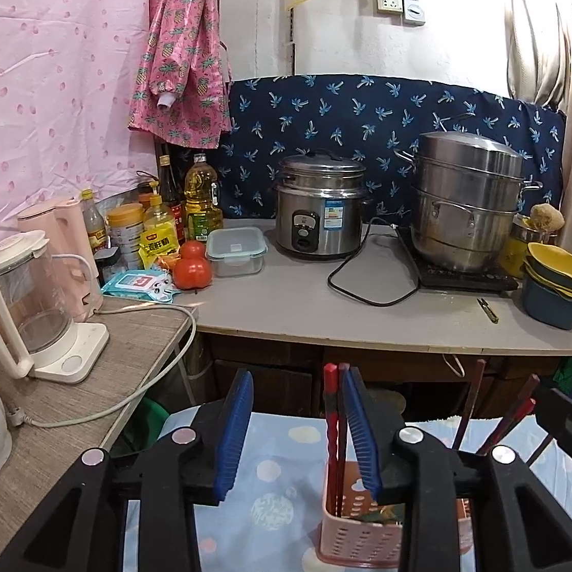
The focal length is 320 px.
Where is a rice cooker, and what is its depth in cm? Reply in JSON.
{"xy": [322, 213], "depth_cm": 75.3}
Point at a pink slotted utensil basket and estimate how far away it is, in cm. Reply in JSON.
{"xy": [363, 530], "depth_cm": 19.1}
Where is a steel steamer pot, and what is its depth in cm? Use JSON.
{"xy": [470, 202], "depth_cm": 59.6}
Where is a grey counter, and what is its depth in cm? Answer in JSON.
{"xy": [399, 320], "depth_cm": 61.1}
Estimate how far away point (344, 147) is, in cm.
92.7
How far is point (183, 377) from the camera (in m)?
0.65
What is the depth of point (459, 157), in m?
0.56
